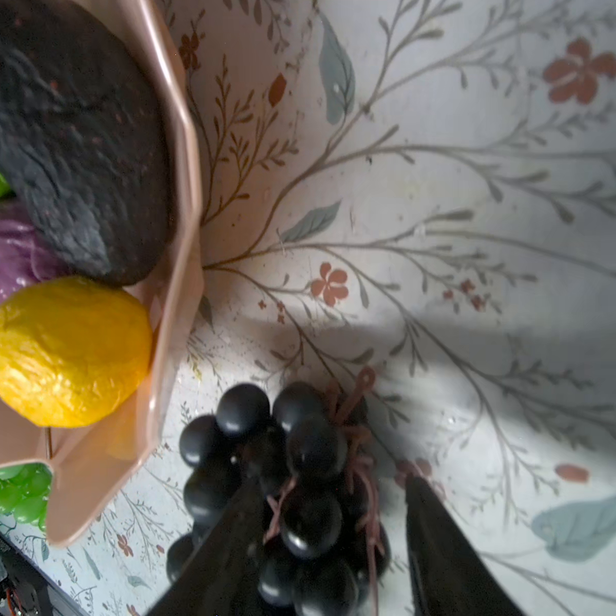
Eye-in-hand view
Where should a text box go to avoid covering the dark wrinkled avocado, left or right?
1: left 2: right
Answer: 2
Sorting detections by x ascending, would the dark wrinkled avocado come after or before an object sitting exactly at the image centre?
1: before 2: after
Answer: 1
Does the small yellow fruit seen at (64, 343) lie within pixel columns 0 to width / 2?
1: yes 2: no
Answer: 1
